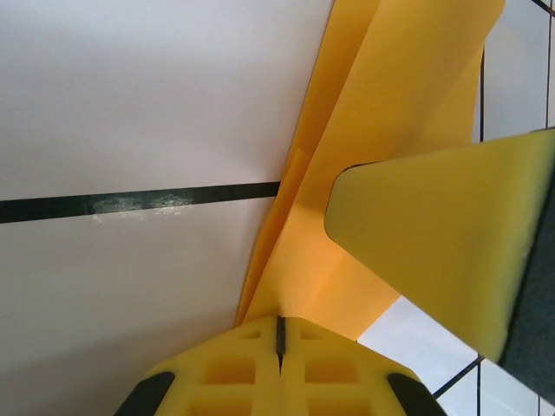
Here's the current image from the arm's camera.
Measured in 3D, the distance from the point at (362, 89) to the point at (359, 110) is 0.7 cm.
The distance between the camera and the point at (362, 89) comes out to 11.3 cm.
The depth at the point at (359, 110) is 11.3 cm.
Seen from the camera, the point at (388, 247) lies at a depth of 6.2 cm.
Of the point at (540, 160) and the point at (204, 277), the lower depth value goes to the point at (540, 160).
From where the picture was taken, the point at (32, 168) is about 6.1 cm away.
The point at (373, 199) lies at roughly 6.7 cm from the camera.
